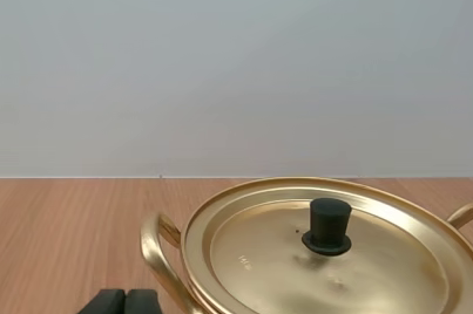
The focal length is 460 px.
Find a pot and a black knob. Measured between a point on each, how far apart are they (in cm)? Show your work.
Pot: pixel (331, 288), depth ≈ 23.6 cm
Black knob: pixel (326, 239), depth ≈ 25.6 cm
Offset in the image plane ≈ 2.4 cm
Depth offset = 25.6 − 23.6 = 2.0 cm
Total distance = √(offset in the image plane² + depth offset²) = √(2.4² + 2.0²) = 3.1 cm
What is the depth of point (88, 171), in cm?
50.7
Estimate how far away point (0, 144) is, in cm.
49.2
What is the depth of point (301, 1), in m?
0.417
